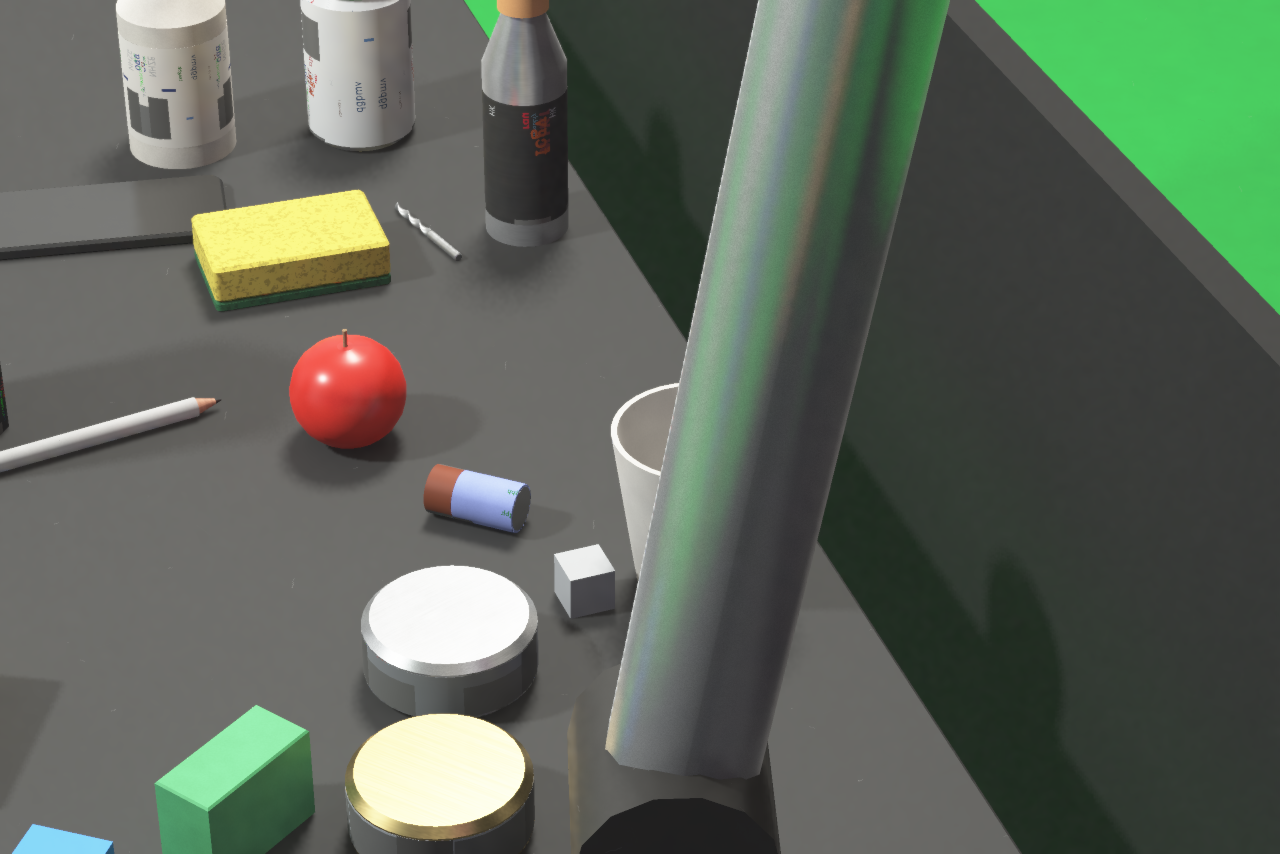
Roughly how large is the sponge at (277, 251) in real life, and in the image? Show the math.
True span ~ 10.9 cm
Edges: (198, 265), (384, 234)
Apparent span = sqrt((384 - 198)**2 + (265 - 234)**2) = 189 px
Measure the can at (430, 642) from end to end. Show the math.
True span ~ 8.3 cm
Edges: (362, 642), (537, 642)
Apparent span = 537 - 362 = 175 px
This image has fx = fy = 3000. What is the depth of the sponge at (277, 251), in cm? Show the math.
Distance = focal length * true span / apparent span = 3000 * 10.9 / 189 = 173.0 cm
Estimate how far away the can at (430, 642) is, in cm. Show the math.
Distance = focal length * true span / apparent span = 3000 * 8.3 / 175 = 142.3 cm
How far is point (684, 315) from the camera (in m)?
2.076
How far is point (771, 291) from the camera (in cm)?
107.0
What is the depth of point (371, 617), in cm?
143.9
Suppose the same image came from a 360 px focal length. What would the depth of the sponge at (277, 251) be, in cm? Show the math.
Distance = focal length * true span / apparent span = 360 * 10.9 / 189 = 20.8 cm
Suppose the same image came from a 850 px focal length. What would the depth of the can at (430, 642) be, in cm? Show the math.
Distance = focal length * true span / apparent span = 850 * 8.3 / 175 = 40.3 cm
